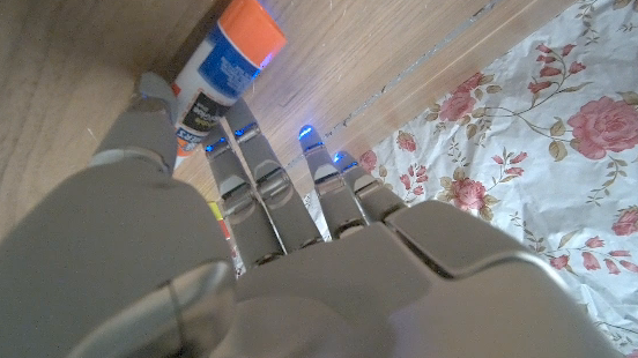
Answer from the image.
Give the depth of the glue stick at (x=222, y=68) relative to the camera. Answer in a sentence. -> The distance from the camera to the glue stick at (x=222, y=68) comes out to 10.8 centimeters.
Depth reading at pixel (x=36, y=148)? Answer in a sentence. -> Along the camera's viewing axis, pixel (x=36, y=148) is 12.1 centimeters out.
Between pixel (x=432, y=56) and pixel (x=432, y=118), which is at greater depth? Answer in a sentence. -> Seen from the camera, of pixel (x=432, y=56) and pixel (x=432, y=118) the further one is pixel (x=432, y=118).
